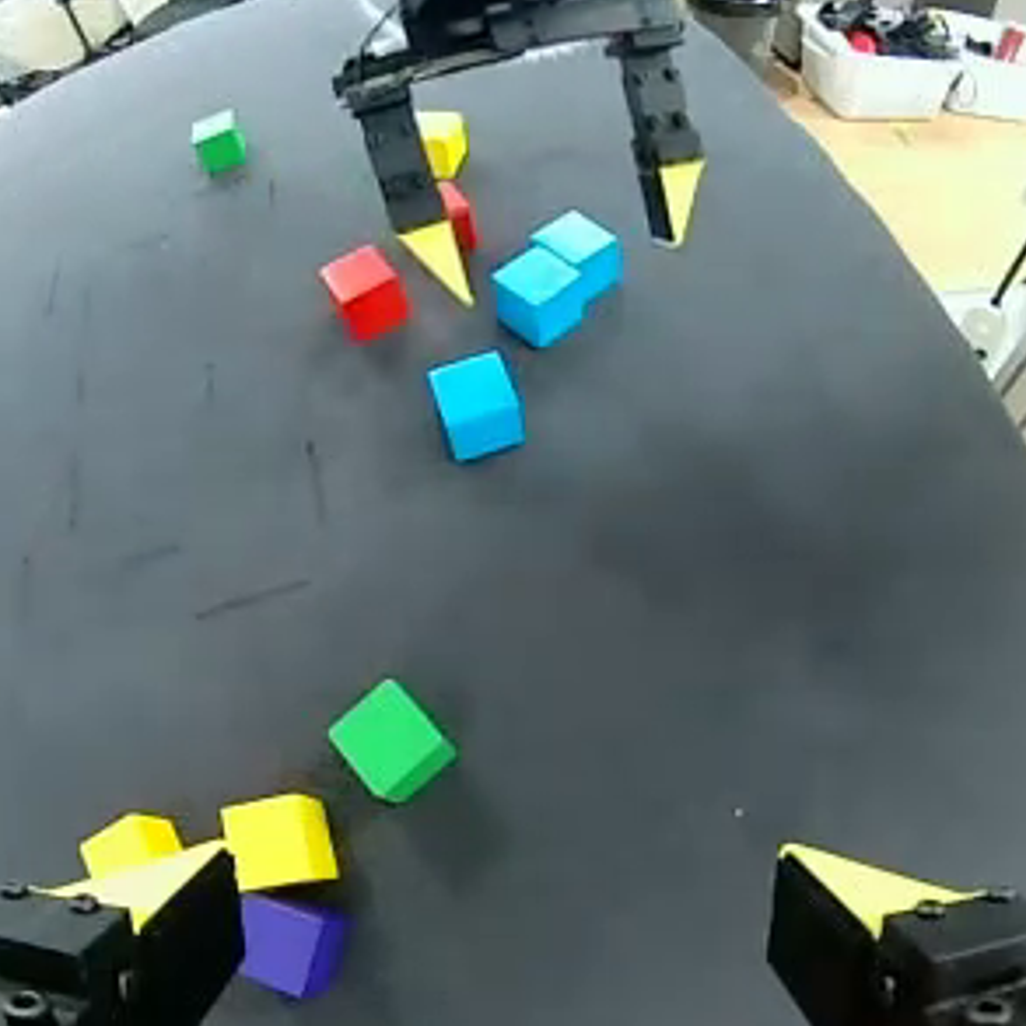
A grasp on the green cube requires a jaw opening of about 4 cm.
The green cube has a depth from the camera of 25 cm.
